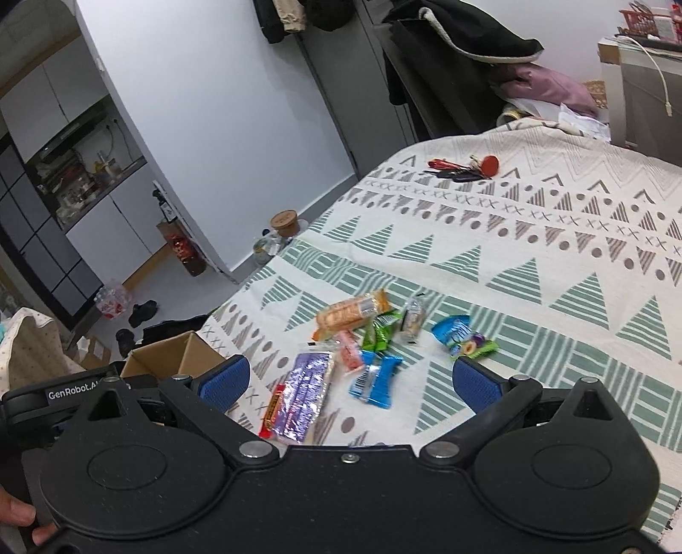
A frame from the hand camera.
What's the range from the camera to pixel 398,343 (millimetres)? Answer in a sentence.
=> That's 346 mm.
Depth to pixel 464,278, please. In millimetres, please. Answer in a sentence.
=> Its depth is about 371 mm.
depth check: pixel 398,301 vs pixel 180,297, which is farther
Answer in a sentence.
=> Pixel 180,297 sits farther back.
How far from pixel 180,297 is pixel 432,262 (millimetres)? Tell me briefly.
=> Straight line: 1666 mm.
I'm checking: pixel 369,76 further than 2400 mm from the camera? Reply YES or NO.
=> NO.
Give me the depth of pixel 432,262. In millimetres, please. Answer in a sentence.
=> Its depth is about 417 mm.
